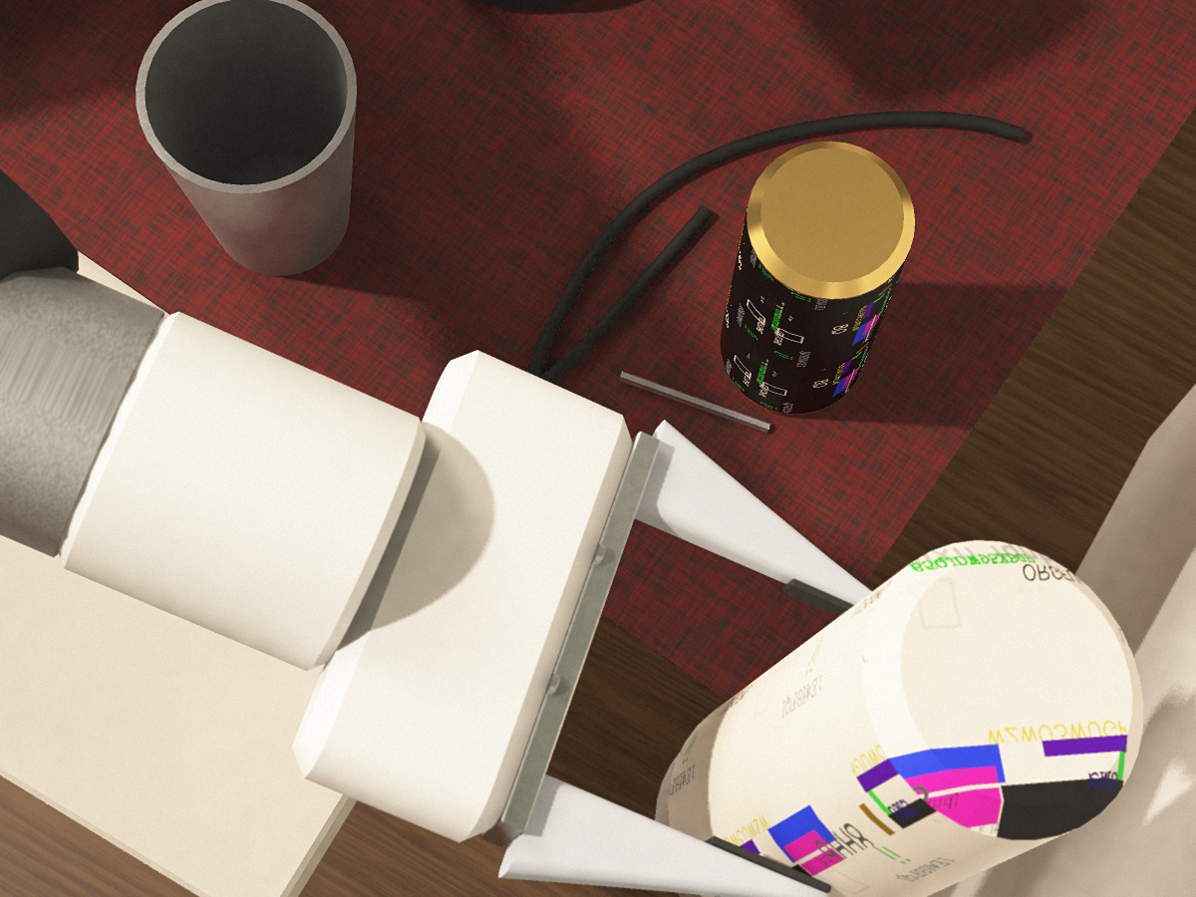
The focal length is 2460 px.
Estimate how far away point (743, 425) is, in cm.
89.0
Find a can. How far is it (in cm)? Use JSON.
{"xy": [813, 274], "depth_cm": 76.4}
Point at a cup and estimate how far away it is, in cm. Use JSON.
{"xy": [255, 127], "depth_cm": 89.2}
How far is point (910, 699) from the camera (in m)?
0.51
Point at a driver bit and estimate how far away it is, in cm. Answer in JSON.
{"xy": [695, 402], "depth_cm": 88.9}
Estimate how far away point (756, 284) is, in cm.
78.8
